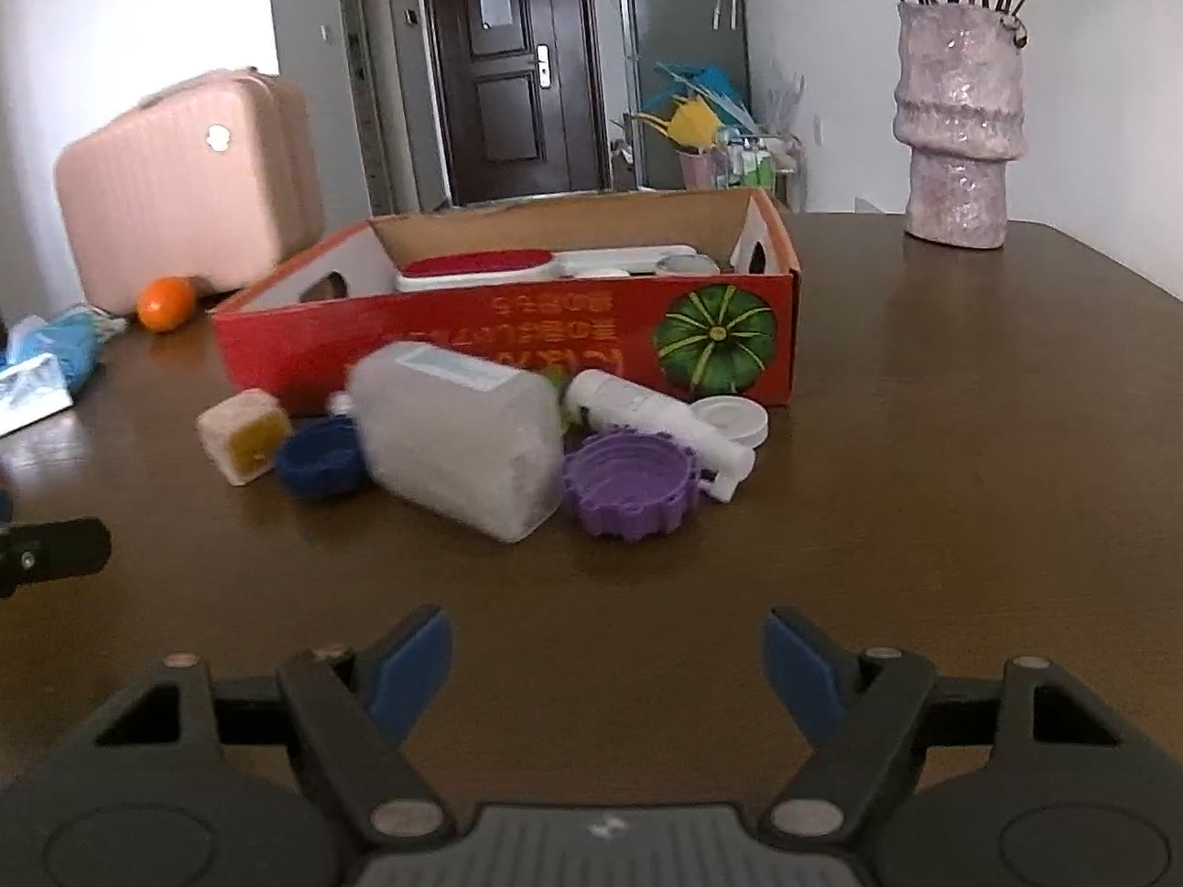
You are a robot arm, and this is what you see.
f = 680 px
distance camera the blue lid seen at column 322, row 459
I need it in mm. 307 millimeters.
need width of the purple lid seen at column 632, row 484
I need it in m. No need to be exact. 0.05 meters.
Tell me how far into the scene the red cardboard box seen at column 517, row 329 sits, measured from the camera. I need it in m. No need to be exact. 0.33 meters.
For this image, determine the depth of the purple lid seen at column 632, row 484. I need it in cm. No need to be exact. 26 centimeters.
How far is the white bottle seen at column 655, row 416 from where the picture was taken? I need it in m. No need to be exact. 0.29 meters.
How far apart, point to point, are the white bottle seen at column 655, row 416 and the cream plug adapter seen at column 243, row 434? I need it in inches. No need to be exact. 8 inches.
